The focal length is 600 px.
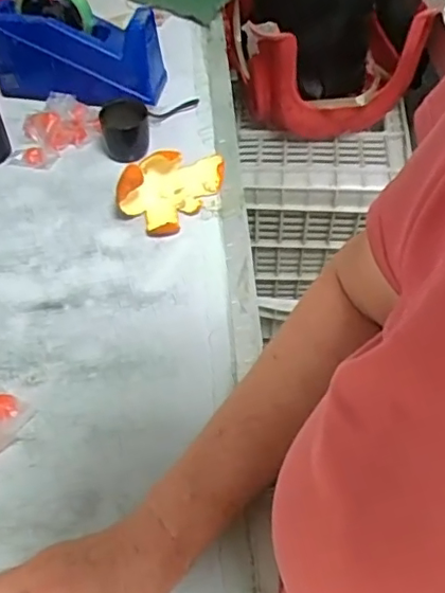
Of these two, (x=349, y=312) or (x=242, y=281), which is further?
(x=242, y=281)

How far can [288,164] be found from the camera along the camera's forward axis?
909 mm

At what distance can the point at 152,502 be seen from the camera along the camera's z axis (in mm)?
383

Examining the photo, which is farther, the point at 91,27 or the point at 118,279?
the point at 91,27

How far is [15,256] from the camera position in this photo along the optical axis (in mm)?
590

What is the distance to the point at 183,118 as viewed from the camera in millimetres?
738

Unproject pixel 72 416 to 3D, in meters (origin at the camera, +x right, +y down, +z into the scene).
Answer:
(-0.123, 0.099, 0.477)

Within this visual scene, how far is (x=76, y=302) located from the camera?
1.810 ft

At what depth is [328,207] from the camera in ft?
2.962

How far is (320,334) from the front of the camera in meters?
0.390

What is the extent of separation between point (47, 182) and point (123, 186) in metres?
0.120

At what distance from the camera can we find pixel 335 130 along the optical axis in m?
0.916

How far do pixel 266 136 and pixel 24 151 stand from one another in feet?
1.307

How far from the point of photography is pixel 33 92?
765 millimetres

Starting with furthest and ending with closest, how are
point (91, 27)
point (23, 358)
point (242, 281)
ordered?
point (91, 27), point (242, 281), point (23, 358)

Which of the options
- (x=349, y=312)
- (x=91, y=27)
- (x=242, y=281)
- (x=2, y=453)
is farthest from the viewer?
(x=91, y=27)

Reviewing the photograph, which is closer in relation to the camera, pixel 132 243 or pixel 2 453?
pixel 2 453

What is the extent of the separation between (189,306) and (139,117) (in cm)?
23.3

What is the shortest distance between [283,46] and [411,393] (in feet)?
2.206

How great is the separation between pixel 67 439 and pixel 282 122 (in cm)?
62.1

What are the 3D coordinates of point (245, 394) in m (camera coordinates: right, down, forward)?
(0.015, 0.067, 0.402)

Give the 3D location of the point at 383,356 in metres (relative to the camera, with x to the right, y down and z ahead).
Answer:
(0.057, 0.021, 0.214)

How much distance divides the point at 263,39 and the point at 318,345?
52.9 cm
